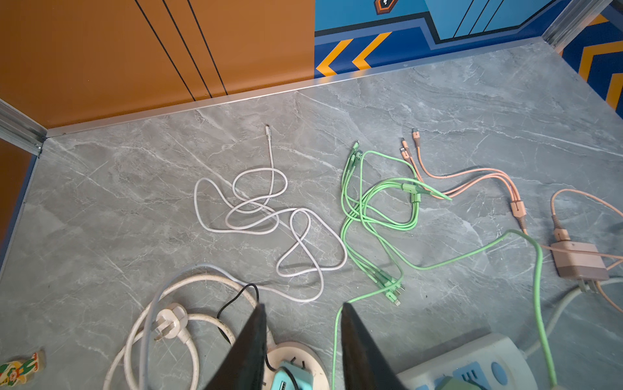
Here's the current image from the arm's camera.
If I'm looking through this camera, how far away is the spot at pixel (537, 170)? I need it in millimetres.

around 377 millimetres

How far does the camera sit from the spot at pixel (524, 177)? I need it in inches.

around 14.7 inches

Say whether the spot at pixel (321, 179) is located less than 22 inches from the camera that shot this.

yes

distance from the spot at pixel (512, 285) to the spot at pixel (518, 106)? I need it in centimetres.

around 33.4 centimetres

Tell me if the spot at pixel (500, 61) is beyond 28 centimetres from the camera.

yes

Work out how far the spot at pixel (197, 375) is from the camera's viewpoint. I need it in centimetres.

around 27.5 centimetres

